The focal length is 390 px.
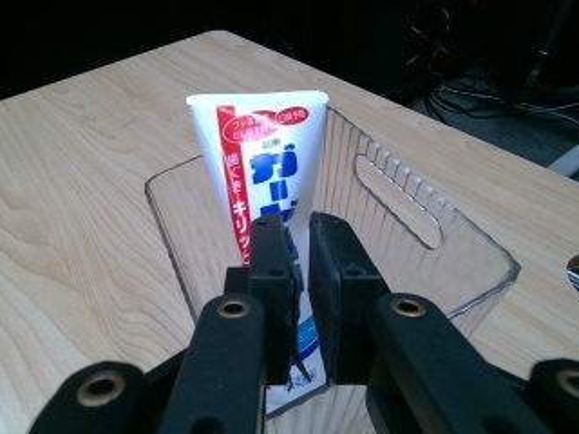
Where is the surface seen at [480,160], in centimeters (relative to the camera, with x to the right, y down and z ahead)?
(16.2, -4.9, 34.6)

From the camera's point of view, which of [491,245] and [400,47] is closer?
[491,245]

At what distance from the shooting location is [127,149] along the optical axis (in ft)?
1.187

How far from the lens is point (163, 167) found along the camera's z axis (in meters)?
0.340

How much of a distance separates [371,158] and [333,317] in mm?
107

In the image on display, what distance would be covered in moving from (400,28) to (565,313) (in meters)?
1.451

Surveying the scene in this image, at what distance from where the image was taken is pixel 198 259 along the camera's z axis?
7.46 inches

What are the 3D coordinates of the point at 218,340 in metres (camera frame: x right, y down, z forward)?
(-0.011, 0.020, 0.061)

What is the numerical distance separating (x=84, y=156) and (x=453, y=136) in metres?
0.343

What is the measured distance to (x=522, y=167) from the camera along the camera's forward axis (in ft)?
1.113

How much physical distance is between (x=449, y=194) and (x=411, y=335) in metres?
0.275

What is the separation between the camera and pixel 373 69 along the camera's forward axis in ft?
4.832

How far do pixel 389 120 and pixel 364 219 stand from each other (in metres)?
0.236

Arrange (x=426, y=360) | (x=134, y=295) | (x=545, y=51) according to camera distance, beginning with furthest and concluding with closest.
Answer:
(x=545, y=51)
(x=134, y=295)
(x=426, y=360)

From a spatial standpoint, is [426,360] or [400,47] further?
[400,47]

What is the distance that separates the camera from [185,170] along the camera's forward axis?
16.3 centimetres

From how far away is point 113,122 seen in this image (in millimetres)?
396

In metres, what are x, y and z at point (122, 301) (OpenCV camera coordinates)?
(-0.106, 0.054, 0.242)

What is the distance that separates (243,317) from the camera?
0.221 ft

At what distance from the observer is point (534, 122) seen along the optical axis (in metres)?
1.575

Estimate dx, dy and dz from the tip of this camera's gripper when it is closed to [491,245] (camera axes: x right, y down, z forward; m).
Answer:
(0.061, 0.000, 0.013)

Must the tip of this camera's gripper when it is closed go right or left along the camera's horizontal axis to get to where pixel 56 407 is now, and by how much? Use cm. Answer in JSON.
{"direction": "left", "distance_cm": 3.2}

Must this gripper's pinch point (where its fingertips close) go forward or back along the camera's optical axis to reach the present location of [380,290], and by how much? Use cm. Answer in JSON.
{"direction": "back", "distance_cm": 3.5}

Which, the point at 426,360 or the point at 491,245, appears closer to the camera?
the point at 426,360

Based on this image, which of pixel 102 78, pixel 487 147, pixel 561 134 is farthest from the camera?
pixel 561 134

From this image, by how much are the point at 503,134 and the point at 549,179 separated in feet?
4.430

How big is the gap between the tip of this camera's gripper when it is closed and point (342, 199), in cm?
8.8
